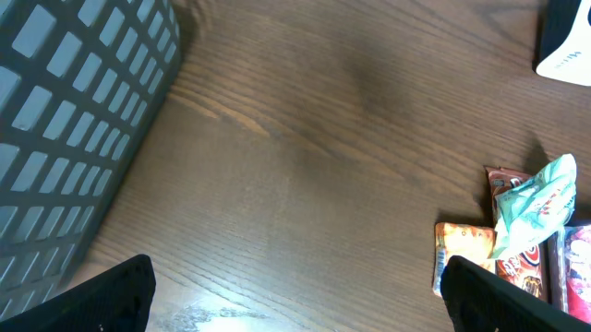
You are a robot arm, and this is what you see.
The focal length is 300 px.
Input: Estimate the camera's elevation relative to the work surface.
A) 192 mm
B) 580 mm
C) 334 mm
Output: C)
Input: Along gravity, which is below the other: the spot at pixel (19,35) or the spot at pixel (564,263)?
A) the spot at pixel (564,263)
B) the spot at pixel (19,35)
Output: A)
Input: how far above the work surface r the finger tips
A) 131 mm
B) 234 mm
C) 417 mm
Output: B)
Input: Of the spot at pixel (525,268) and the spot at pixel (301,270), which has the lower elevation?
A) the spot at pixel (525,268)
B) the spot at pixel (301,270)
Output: B)
